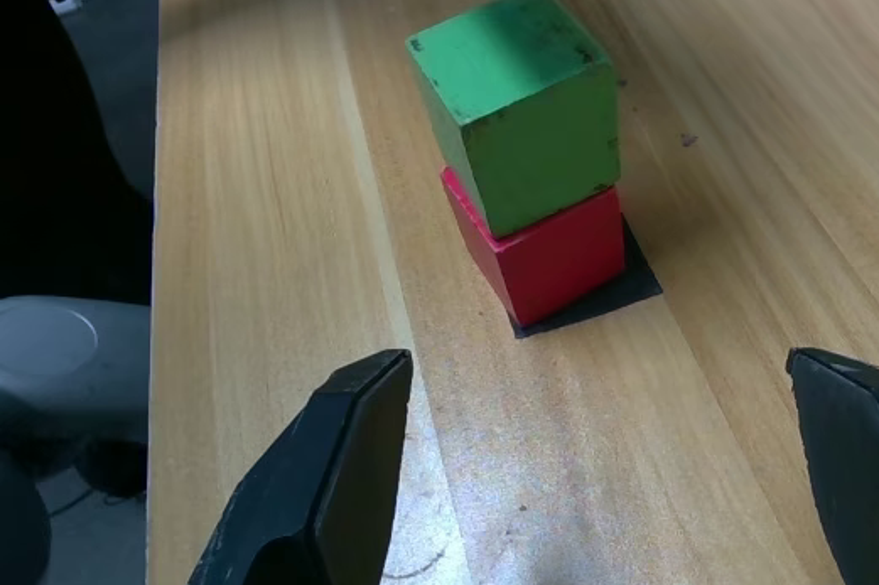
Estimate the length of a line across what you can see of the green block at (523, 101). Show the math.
Physical size ≈ 5.4 cm
Edge pixels: (481, 7), (569, 204)
Size in pixels = √((569 - 481)² + (204 - 7)²) = 216 px
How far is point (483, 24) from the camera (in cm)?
16.6
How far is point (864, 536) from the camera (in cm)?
9.6
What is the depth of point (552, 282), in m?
0.199
